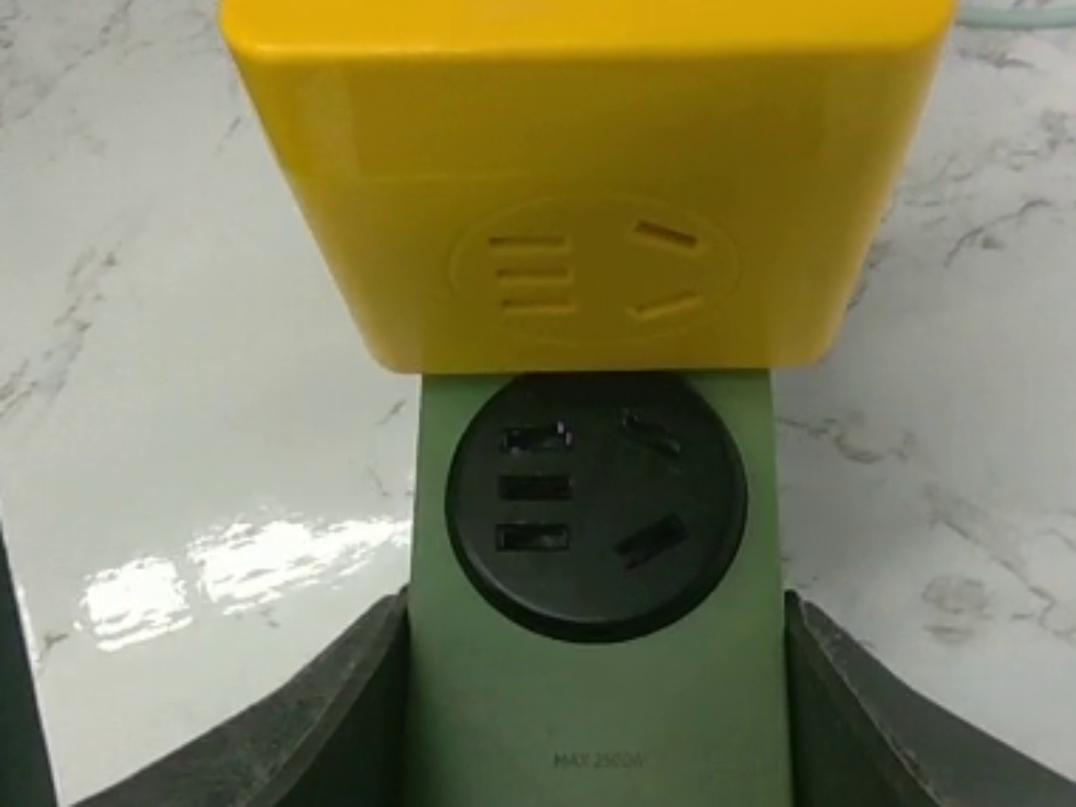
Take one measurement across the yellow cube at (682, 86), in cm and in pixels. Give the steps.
Physical size ≈ 5.5 cm
Endpoints: (247, 86), (924, 86)
Size in pixels = 924 - 247 = 677 px
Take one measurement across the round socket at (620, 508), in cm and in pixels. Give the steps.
Physical size ≈ 3.6 cm
Endpoints: (445, 508), (746, 508)
Size in pixels = 746 - 445 = 301 px
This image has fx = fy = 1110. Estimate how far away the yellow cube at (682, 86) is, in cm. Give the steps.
Depth = focal length · physical size / size in pixels = 1110 · 5.5 / 677 = 9.0 cm
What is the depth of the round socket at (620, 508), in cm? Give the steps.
Depth = focal length · physical size / size in pixels = 1110 · 3.6 / 301 = 13.3 cm
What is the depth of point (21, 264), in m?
0.225
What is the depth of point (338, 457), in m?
0.214
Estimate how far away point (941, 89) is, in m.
0.223
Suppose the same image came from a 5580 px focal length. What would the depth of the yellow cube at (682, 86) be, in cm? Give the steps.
Depth = focal length · physical size / size in pixels = 5580 · 5.5 / 677 = 45.3 cm
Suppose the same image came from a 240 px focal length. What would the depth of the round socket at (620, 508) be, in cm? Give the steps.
Depth = focal length · physical size / size in pixels = 240 · 3.6 / 301 = 2.9 cm
